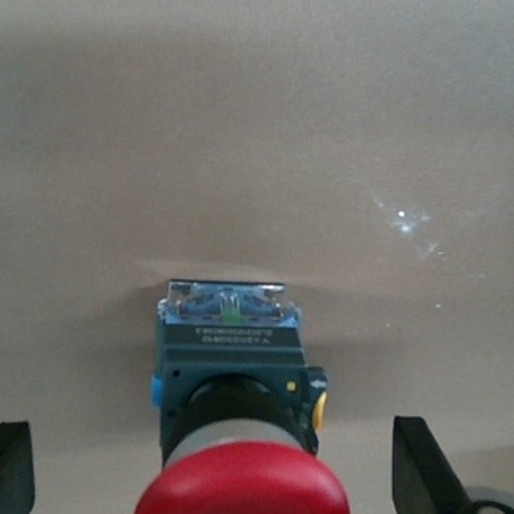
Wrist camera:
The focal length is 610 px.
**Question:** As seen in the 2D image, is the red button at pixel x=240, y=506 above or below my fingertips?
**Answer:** below

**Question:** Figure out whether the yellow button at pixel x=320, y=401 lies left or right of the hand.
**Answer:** right

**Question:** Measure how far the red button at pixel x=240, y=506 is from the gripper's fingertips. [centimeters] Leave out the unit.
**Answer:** 6.6

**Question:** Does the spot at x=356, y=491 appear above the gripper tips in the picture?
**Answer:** no

